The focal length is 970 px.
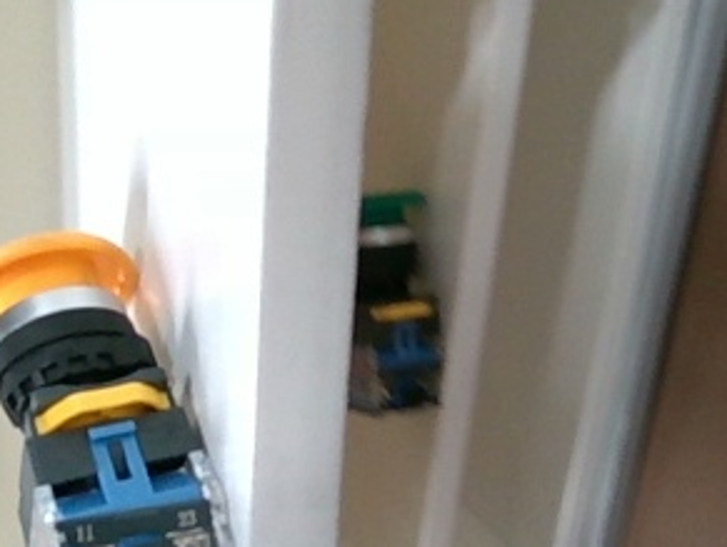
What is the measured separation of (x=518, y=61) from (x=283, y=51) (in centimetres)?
21.6

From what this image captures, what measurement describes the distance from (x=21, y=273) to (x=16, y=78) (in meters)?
0.091

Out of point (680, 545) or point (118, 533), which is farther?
point (680, 545)

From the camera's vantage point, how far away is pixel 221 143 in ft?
0.497

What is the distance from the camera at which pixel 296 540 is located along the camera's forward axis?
0.122 m

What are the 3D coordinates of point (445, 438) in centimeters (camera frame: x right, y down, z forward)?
(2.9, 5.9, 34.6)

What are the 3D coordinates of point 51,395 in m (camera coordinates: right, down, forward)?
(-0.057, 0.022, 0.175)

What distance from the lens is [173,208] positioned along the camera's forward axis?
0.183 meters

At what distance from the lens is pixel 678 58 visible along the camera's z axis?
1.096 ft

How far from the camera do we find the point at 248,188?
4.37 inches

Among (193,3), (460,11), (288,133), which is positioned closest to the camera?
(288,133)

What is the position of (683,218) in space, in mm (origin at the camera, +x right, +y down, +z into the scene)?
(115, -20, 351)

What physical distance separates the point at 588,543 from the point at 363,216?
0.548 ft

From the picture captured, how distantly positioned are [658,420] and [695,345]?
36 millimetres

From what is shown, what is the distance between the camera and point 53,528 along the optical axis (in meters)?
0.158

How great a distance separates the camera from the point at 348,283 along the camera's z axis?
11.3cm

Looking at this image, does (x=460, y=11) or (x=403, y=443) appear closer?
(x=460, y=11)

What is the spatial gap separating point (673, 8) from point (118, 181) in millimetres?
201

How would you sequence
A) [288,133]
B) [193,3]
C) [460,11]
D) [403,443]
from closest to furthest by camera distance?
1. [288,133]
2. [193,3]
3. [460,11]
4. [403,443]

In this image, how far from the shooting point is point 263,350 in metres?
0.112

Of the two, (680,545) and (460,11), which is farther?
(680,545)

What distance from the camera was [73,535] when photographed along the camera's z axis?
0.158m

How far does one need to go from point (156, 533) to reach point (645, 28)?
0.254 meters
